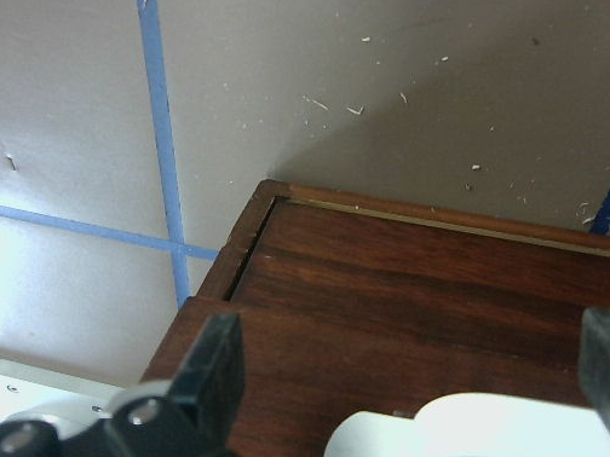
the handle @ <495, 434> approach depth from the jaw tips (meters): 0.015
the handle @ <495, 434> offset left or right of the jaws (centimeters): 2.9 to the right
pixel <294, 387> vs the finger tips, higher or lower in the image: lower
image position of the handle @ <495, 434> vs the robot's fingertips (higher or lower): lower
